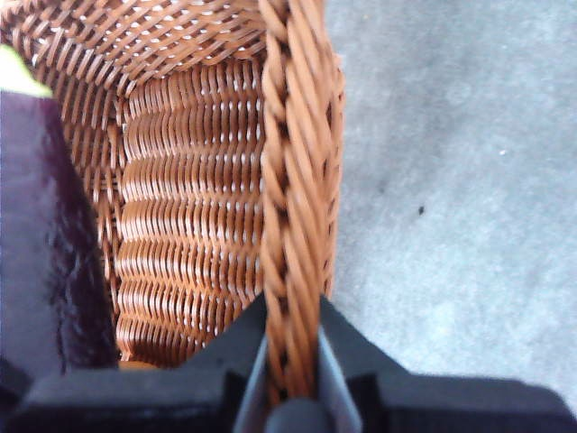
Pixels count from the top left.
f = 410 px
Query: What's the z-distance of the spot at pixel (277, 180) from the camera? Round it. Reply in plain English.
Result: The z-distance from the camera to the spot at pixel (277, 180) is 0.10 meters.
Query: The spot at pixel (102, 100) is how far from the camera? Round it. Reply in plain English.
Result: The spot at pixel (102, 100) is at a depth of 0.24 meters.
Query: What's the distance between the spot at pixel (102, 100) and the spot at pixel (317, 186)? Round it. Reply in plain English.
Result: The distance from the spot at pixel (102, 100) to the spot at pixel (317, 186) is 0.20 meters.
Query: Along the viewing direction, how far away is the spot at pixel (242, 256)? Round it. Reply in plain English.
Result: In this image, the depth of the spot at pixel (242, 256) is roughly 0.19 meters.
